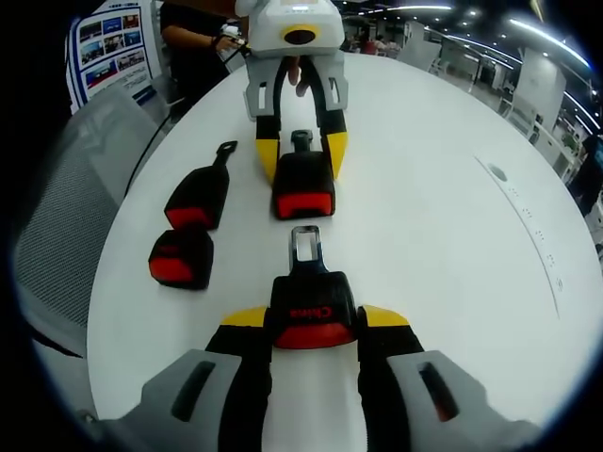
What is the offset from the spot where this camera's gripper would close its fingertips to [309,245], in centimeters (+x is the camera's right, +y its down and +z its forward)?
(-0.2, -4.6, 1.5)

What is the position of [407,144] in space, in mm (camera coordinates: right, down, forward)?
(138, -107, 233)

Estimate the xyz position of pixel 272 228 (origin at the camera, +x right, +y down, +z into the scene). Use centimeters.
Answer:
(-2.7, 0.5, 15.7)

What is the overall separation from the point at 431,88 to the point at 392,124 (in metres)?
0.506

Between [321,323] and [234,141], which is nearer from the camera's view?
[321,323]

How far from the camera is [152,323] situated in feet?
0.343

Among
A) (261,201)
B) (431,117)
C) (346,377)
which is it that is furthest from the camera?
(431,117)

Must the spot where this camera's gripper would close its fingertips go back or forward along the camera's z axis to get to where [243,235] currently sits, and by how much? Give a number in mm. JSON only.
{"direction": "forward", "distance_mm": 28}

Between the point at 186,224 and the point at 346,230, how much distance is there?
13.0 cm

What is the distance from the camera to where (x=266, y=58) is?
126mm

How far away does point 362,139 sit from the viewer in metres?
0.237

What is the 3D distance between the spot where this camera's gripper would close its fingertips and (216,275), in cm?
7.4

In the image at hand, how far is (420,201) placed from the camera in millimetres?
169

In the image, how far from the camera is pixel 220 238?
0.500ft

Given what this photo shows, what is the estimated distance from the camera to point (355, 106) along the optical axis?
31.6cm

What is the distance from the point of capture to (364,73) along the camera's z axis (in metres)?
0.530

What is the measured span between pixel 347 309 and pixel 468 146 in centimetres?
35.6

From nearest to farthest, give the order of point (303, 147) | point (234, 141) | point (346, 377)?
point (346, 377)
point (303, 147)
point (234, 141)

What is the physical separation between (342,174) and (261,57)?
0.138 m

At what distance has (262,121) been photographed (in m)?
0.157

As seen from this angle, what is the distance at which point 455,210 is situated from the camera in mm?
160

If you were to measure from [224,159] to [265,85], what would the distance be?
0.350ft

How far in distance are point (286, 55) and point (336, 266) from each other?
6.96 inches

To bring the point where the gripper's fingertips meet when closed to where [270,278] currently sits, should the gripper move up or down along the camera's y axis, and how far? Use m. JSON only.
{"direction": "up", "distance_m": 0.024}

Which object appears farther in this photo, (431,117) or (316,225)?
(431,117)

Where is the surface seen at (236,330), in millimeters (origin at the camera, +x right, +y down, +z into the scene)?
(-31, 49, 76)

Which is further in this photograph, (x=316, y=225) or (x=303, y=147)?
(x=303, y=147)
